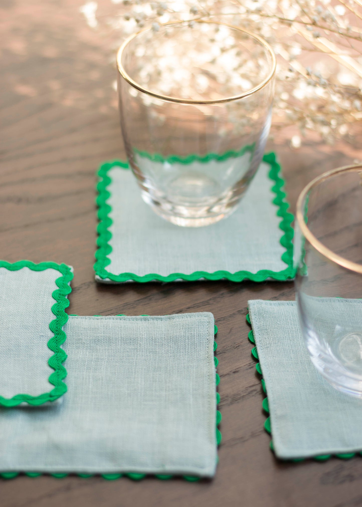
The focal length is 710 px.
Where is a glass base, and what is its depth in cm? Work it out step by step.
Location: (190, 212)
Edge pixels: (143, 200), (230, 214)
Size in the image = √((230 − 143)² + (214 − 200)²) = 88 px
Actual size ≈ 4.9 cm
Depth = focal length × actual size ÷ size in the image = 710 × 4.9 ÷ 88 = 39.5 cm
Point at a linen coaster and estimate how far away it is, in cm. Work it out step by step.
Location: (193, 246)
Edge pixels: (99, 233), (292, 235)
Size in the image = √((292 − 99)² + (235 − 233)²) = 193 px
Actual size ≈ 10.7 cm
Depth = focal length × actual size ÷ size in the image = 710 × 10.7 ÷ 193 = 39.4 cm
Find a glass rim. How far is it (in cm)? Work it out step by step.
Location: (193, 101)
Edge pixels: (118, 66), (274, 66)
Size in the image = 274 − 118 = 156 px
Actual size ≈ 8.0 cm
Depth = focal length × actual size ÷ size in the image = 710 × 8.0 ÷ 156 = 36.4 cm
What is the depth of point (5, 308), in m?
0.346
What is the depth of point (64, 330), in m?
0.343
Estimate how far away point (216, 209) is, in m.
0.395
